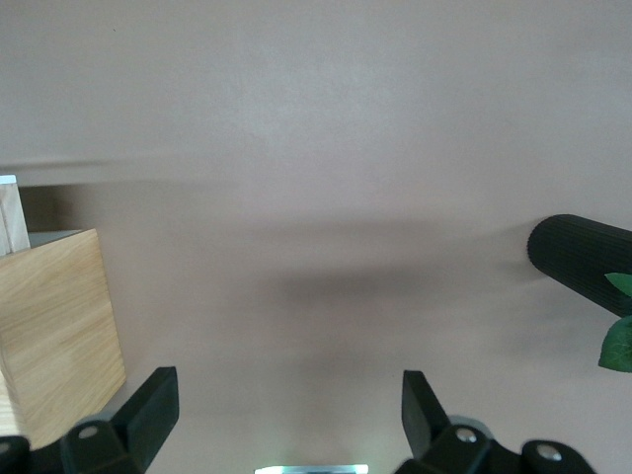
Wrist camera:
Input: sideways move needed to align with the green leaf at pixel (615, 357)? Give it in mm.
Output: right 273 mm
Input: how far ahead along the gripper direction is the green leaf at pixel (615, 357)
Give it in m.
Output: 0.159 m
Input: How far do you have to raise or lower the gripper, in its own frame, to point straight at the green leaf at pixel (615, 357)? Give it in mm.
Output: down 64 mm
